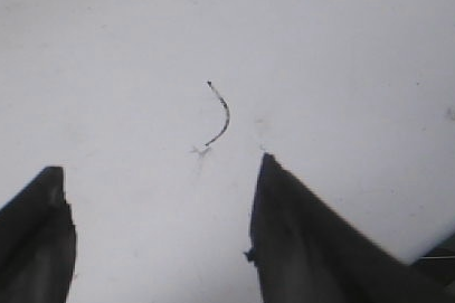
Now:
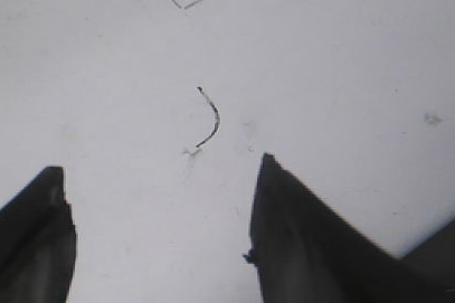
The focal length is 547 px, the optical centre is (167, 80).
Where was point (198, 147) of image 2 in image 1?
[207, 145]
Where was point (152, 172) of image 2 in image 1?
[160, 173]
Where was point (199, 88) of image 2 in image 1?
[208, 83]
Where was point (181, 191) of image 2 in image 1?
[190, 193]
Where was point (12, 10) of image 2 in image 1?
out of view
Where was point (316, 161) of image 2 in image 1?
[332, 161]
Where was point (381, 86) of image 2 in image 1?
[401, 79]
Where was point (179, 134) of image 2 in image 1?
[187, 132]
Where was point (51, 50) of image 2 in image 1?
[53, 42]
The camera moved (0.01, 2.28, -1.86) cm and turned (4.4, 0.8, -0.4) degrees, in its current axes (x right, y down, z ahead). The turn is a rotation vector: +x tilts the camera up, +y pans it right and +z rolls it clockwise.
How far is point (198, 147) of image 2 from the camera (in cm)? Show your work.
Same point in image 1: (207, 145)
Lens distortion: small
Corrected for the turn = (207, 145) rotated by (-4.4, -0.8, 0.4) degrees = (199, 188)
Disparity in y = 188 - 147 = 41 px
Pixels from centre = 188 - 80 = 108 px
Depth = (focal length × move down - pixels from centre × move ahead) / disparity = (547 × 2.28 - 108 × (-1.86)) / 41 = (1247.16 - (-200.88)) / 41 = 1448.04 / 41 = 35.3 cm
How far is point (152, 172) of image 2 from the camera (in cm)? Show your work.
Same point in image 1: (160, 173)
Lens distortion: small
Corrected for the turn = (160, 173) rotated by (-4.4, -0.8, 0.4) degrees = (151, 217)
Disparity in y = 217 - 172 = 45 px
Pixels from centre = 217 - 80 = 137 px
Depth = (focal length × move down - pixels from centre × move ahead) / disparity = (547 × 2.28 - 137 × (-1.86)) / 45 = (1247.16 - (-254.82)) / 45 = 1501.98 / 45 = 33.4 cm
